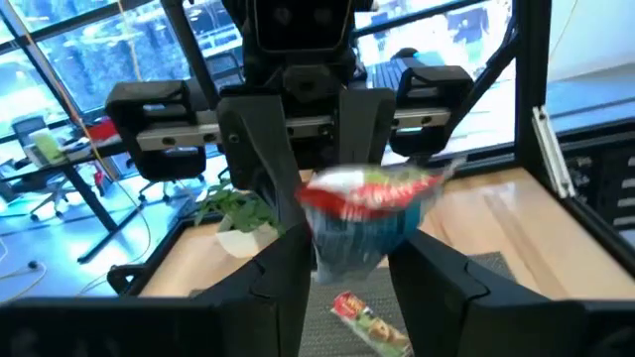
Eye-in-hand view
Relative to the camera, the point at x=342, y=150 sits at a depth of 0.152 meters.
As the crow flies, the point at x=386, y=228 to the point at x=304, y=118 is 0.109 meters.
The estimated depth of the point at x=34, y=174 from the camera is 2.079 meters.
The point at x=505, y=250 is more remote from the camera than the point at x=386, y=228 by 0.358 meters.
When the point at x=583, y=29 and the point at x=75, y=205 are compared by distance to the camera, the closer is the point at x=583, y=29.
